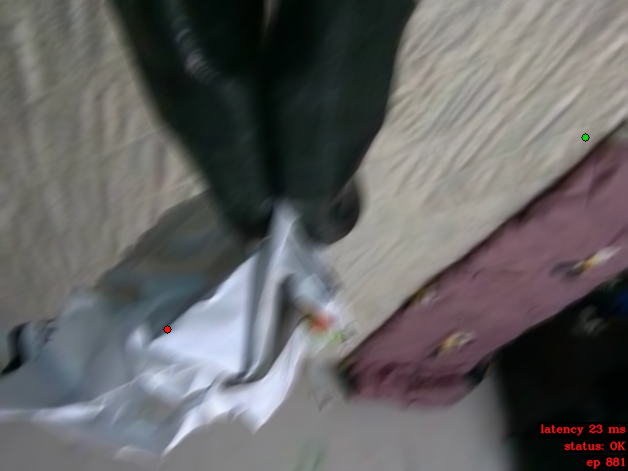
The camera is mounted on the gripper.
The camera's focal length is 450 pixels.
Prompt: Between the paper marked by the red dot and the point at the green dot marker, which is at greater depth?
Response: point at the green dot marker

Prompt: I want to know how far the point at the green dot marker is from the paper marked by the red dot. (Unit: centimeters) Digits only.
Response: 70.1

